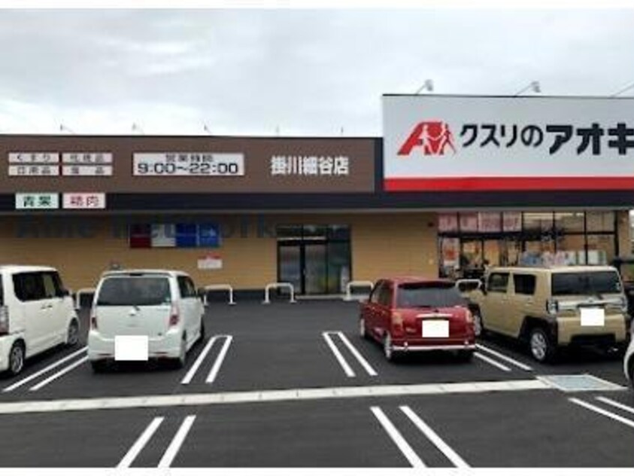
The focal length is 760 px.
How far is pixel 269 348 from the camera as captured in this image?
48.1 ft

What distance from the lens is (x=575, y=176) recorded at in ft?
85.2

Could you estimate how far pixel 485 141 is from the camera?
25731mm

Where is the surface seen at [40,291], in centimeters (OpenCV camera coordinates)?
(-494, 96, 1347)

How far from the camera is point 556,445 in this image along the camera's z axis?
24.5 feet

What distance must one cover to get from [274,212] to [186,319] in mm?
12588

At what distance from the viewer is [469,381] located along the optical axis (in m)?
11.2

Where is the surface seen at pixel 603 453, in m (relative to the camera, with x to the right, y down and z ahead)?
(2.71, 2.03, 7.14)

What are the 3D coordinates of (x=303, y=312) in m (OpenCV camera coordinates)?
(-0.38, 2.10, 21.22)

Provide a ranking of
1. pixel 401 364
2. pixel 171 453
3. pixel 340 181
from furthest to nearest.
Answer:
1. pixel 340 181
2. pixel 401 364
3. pixel 171 453

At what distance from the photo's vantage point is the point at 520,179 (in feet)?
84.0

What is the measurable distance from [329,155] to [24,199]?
31.5ft

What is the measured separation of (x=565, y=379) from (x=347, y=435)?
465 centimetres

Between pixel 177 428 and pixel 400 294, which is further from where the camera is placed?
pixel 400 294

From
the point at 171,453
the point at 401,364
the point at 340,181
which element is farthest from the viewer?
the point at 340,181

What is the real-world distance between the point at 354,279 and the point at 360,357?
12819 millimetres

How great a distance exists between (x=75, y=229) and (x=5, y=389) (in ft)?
49.1

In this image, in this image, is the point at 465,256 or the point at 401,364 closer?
the point at 401,364

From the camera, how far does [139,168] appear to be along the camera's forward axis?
24.3 meters

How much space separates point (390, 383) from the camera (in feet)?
36.3

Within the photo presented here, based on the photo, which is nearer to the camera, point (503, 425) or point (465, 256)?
point (503, 425)

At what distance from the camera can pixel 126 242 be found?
2549cm

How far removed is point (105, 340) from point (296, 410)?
4054mm
